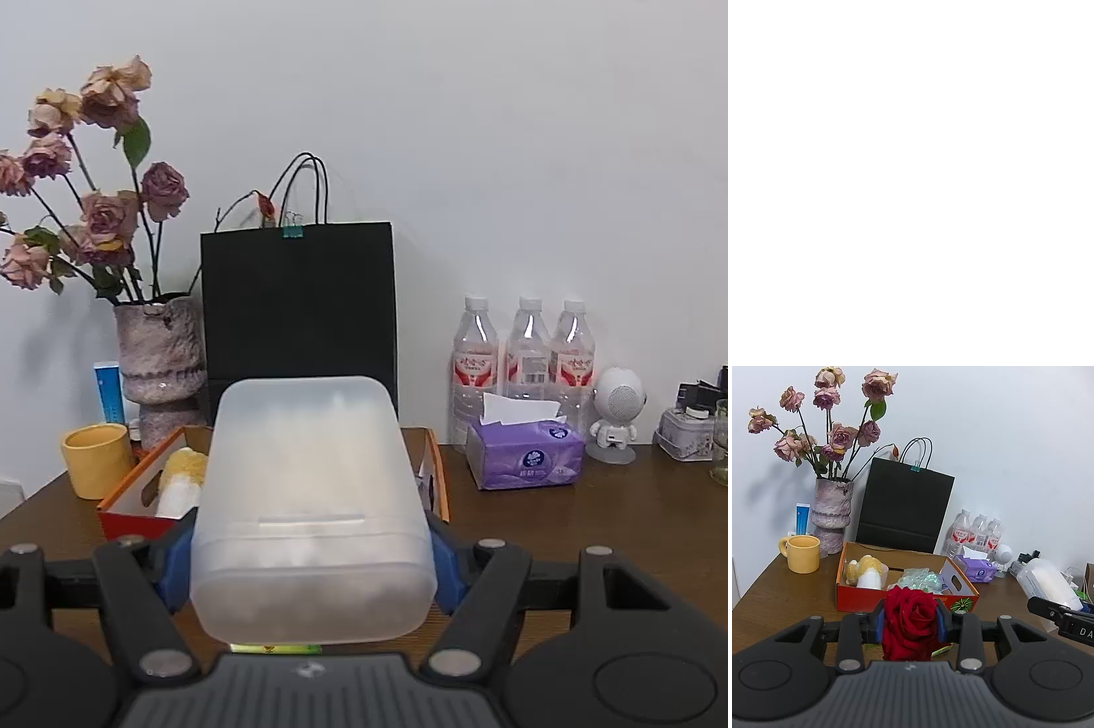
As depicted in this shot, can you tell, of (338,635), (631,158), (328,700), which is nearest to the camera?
(328,700)

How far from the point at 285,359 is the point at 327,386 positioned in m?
0.477

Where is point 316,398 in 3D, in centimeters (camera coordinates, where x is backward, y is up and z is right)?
(-15.4, -1.1, -1.5)

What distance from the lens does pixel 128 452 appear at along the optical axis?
604 mm

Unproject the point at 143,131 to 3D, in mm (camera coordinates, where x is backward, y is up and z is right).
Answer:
(-457, 260, -232)

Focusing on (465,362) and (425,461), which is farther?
(465,362)

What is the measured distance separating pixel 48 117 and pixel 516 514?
74.7 cm

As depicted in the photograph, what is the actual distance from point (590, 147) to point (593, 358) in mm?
319

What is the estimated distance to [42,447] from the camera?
0.866 meters

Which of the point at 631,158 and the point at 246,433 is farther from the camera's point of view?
the point at 631,158

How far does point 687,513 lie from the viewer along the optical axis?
493 millimetres

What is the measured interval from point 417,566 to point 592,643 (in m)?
0.051

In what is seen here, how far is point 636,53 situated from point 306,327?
68.2 centimetres

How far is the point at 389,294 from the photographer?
59.3cm

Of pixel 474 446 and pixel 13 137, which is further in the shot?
pixel 13 137

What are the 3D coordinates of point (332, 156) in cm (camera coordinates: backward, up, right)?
(-67.6, 30.4, -4.1)

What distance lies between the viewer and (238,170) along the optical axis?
0.694 m

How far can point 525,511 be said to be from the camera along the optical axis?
1.773ft

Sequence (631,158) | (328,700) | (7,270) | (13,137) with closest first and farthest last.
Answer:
(328,700), (7,270), (631,158), (13,137)

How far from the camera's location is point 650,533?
46.7cm

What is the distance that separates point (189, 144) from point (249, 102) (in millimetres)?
115

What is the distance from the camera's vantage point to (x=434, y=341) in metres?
0.725

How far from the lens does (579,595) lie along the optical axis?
0.072m
